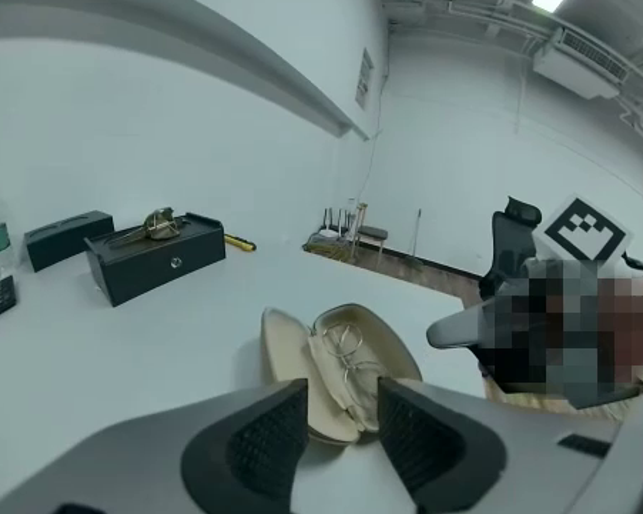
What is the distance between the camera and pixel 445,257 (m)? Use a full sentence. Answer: The camera is separated from pixel 445,257 by 2.59 m.
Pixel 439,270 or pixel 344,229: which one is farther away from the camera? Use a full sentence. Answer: From the camera's viewpoint, the farther of pixel 439,270 and pixel 344,229 is pixel 439,270.
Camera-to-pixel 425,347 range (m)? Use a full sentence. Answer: The photo places pixel 425,347 at a depth of 0.27 m.
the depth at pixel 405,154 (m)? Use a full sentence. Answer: The distance between the camera and pixel 405,154 comes out to 2.44 m.
